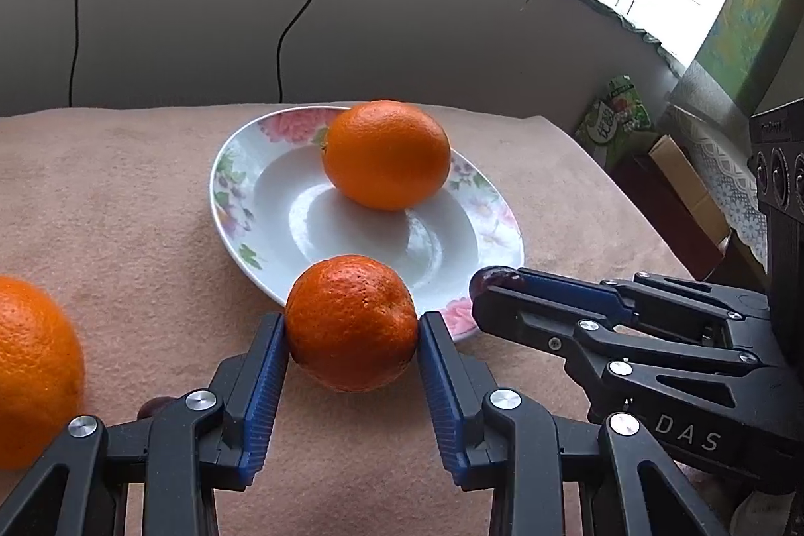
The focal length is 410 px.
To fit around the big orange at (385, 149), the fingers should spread 0.072 m.
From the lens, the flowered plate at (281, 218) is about 0.217 m away.
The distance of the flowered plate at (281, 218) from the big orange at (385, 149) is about 0.066 m.
